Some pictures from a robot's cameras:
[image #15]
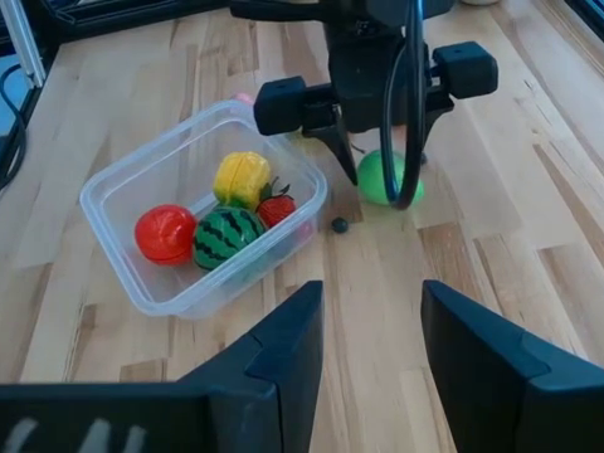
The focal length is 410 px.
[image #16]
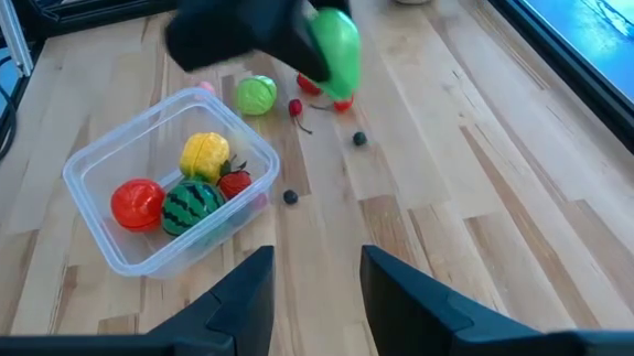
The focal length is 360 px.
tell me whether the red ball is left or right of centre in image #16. left
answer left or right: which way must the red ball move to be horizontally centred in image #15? right
